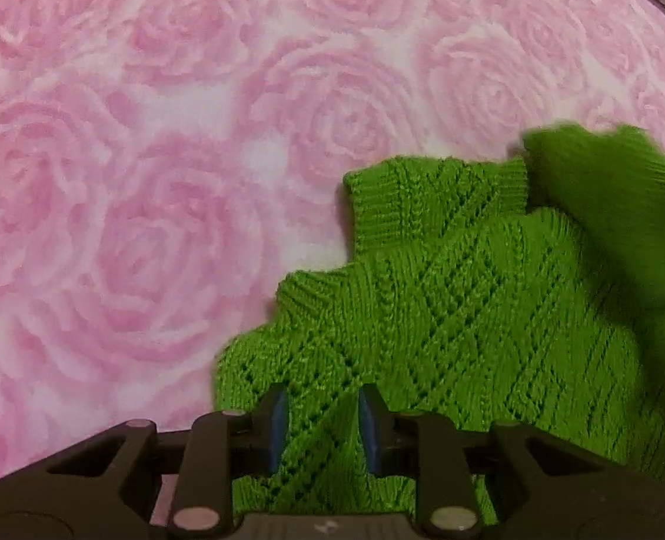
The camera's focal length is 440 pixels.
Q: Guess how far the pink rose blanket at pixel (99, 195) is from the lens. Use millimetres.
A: About 196 mm.
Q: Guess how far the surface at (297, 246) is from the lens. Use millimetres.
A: About 220 mm.
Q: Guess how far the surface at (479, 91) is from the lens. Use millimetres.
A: About 283 mm.
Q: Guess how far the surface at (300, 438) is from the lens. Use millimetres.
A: About 166 mm.
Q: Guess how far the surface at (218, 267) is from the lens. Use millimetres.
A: About 205 mm.
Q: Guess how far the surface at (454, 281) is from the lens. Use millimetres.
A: About 198 mm.
